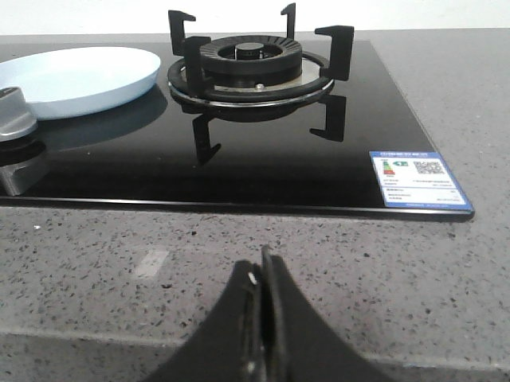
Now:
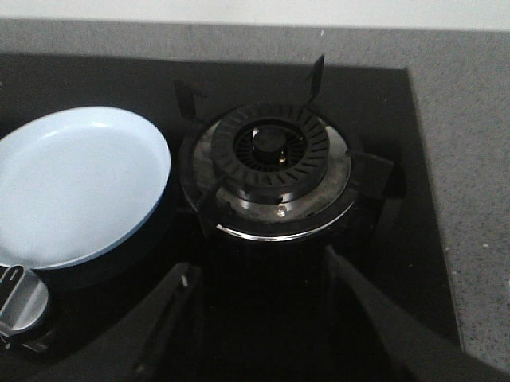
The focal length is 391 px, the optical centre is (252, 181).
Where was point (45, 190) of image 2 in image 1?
[44, 88]
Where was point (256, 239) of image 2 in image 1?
[236, 106]
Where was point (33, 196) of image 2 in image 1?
[32, 91]
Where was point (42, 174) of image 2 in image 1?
[44, 82]
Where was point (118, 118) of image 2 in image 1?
[117, 54]
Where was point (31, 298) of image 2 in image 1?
[19, 117]
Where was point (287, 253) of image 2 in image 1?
[265, 113]
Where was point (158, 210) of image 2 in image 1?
[147, 98]
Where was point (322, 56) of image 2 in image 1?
[293, 3]
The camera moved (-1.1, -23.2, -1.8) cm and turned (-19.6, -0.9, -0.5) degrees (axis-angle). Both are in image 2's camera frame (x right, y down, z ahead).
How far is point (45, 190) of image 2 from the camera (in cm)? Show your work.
Match in image 1: (44, 88)
Lens distortion: small
With the camera's turn undone = (44, 88) rotated by (19.6, 0.9, 0.5) degrees = (21, -73)
Parallax in y = -73 − 190 = -263 px
Pixels from centre = -73 − 181 = -254 px
Depth = (focal length × move down − pixels from centre × move ahead) ÷ parallax = (391 × (-23.2) − (-254) × (-1.8)) ÷ (-263) = (-9071.2 − 457.2) ÷ (-263) = -9528.4 ÷ (-263) = 36.2 cm
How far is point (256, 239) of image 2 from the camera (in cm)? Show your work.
Match in image 1: (236, 106)
Lens distortion: small
With the camera's turn undone = (236, 106) rotated by (19.6, 0.9, 0.5) degrees = (242, -49)
Parallax in y = -49 − 239 = -288 px
Pixels from centre = -49 − 181 = -230 px
Depth = (focal length × move down − pixels from centre × move ahead) ÷ parallax = (391 × (-23.2) − (-230) × (-1.8)) ÷ (-288) = (-9071.2 − 414) ÷ (-288) = -9485.2 ÷ (-288) = 32.9 cm
